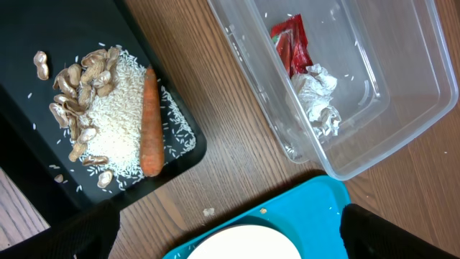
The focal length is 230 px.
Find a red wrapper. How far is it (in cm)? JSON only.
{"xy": [288, 35], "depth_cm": 28.8}
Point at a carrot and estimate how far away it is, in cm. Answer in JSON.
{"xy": [152, 153], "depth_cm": 26.6}
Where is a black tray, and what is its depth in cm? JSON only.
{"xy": [60, 27], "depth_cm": 25.6}
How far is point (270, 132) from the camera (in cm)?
33.0
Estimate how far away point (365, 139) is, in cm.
33.9
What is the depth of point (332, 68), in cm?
33.6
